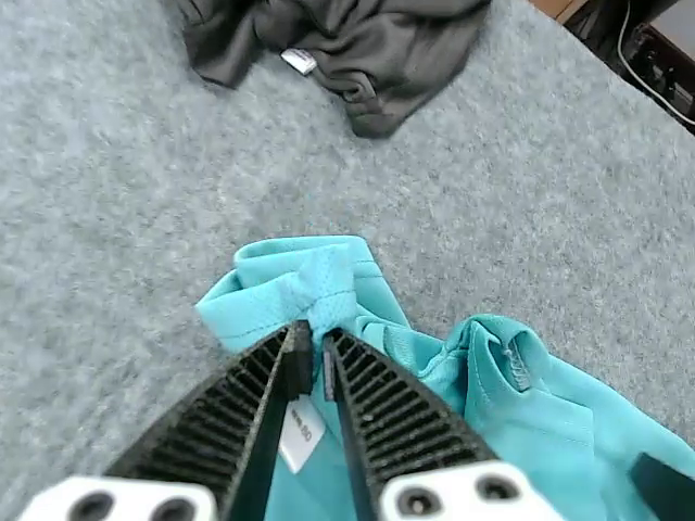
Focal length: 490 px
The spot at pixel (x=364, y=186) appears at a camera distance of 257 millimetres.
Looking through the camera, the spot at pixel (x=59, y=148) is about 215 millimetres away.
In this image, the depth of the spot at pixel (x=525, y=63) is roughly 320 millimetres.
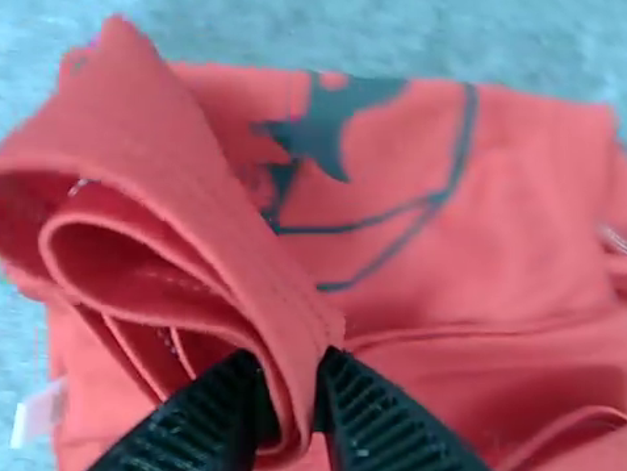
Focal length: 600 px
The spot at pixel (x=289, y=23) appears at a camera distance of 193 millimetres.
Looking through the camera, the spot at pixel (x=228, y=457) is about 93 millimetres away.
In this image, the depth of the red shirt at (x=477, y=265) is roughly 184 millimetres.
